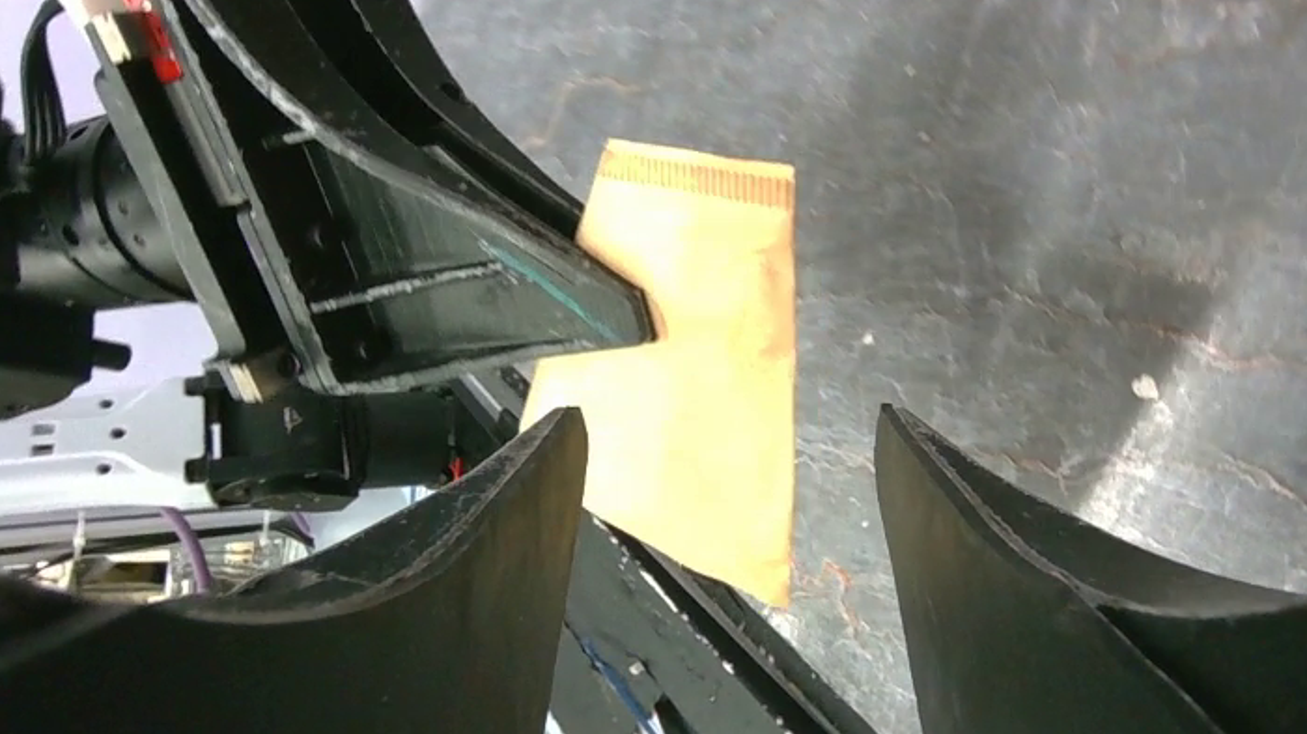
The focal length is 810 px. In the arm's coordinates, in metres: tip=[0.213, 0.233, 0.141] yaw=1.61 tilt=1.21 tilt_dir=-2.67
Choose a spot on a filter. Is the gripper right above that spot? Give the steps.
Filter: pixel (695, 372)
Where the gripper would land: (1061, 427)
Gap right in the image ≈ -0.030 m
Gap up in the image ≈ 0.013 m
Image right, in the arm's axes = (cos(yaw), sin(yaw)) = (cos(1.61), sin(1.61)) = (-0.039, 0.999)
Image up, in the arm's axes = (-sin(yaw), cos(yaw)) = (-0.999, -0.039)
Move = gap right · image right + gap up · image up = -0.030 · (-0.039, 0.999) + 0.013 · (-0.999, -0.039) = (-0.012, -0.030) m
Goal = tip + move = (0.213, 0.233) + (-0.012, -0.030) = (0.201, 0.203) m
Distance to move = √((-0.012)² + (-0.030)²) = 0.032 m
Lined up (within 0.02 m)? 0.032 ≥ 0.02, so no
